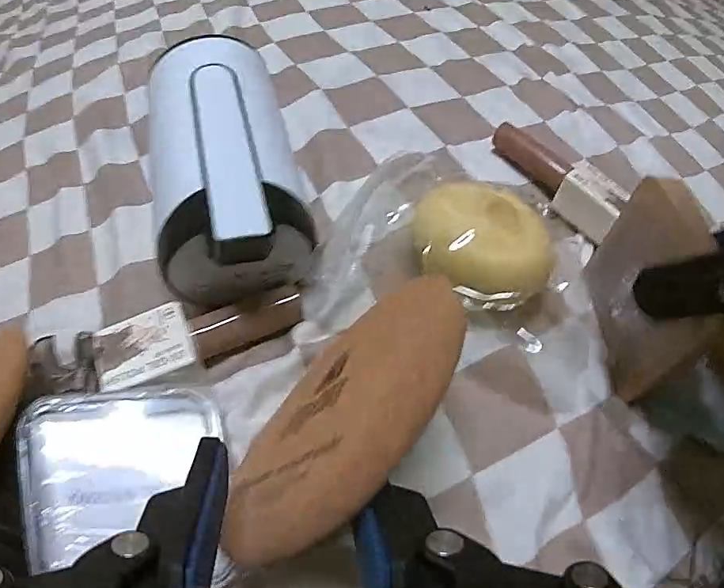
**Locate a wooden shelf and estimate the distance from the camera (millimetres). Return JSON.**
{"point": null, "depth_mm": null}

